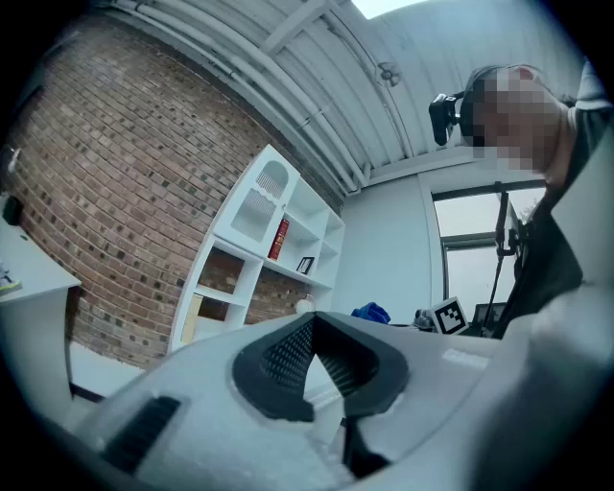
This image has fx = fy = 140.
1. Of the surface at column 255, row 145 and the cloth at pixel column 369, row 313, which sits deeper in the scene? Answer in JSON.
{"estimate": "surface at column 255, row 145"}
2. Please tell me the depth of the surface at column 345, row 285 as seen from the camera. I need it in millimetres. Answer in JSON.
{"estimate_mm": 1355}
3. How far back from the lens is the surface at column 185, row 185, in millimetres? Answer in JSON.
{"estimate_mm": 696}
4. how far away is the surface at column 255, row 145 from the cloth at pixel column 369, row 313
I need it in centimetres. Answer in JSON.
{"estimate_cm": 141.7}
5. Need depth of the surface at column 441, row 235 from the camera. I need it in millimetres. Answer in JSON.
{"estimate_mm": 1187}
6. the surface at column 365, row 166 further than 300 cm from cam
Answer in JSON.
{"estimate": false}
